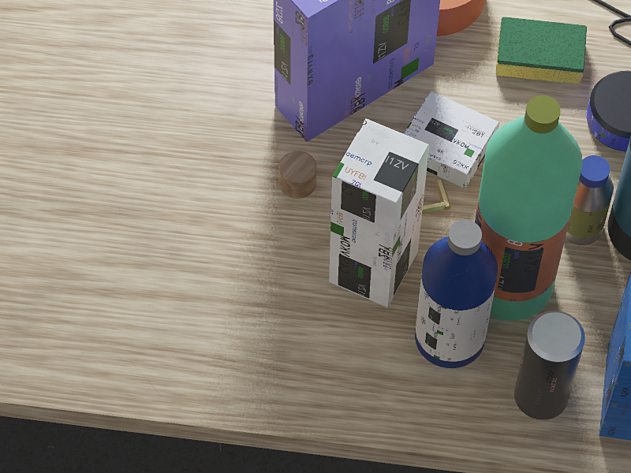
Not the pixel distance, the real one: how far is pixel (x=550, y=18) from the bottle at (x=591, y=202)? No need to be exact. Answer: 1 ft
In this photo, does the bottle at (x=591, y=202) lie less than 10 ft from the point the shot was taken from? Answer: yes
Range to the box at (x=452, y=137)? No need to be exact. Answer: 7 ft
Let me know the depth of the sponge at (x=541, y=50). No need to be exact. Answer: 7 ft
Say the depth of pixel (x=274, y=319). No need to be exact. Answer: 6 ft
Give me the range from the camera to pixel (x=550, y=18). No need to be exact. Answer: 7 ft
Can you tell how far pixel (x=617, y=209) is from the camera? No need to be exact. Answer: 6 ft
